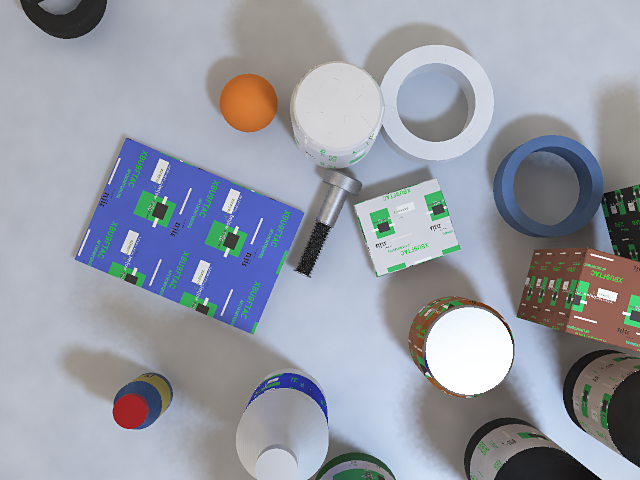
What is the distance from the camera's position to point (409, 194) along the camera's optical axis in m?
0.985

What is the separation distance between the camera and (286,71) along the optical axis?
1.015 meters

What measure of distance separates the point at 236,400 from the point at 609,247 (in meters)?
0.404

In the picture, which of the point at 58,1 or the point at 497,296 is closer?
the point at 58,1

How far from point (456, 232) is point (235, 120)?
0.810ft

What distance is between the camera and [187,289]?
100.2 cm

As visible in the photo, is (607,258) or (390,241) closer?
(607,258)

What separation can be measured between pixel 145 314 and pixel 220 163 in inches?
6.65

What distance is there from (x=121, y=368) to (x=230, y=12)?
1.227 ft

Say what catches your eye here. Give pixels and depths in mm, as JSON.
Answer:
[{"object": "bolt", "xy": [327, 216], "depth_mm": 984}]

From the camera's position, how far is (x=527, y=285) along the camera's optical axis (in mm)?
998

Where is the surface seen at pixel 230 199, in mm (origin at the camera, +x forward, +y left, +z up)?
(1003, 89, 40)

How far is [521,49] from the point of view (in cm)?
101.6

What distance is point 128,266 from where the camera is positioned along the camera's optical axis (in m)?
1.002

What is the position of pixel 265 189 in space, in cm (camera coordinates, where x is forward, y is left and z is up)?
(101.3, 5.5, 5.1)

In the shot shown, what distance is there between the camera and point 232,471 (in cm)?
100.8

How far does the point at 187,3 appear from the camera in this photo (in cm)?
101.6

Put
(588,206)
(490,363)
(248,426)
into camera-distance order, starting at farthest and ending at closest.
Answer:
(588,206) → (490,363) → (248,426)
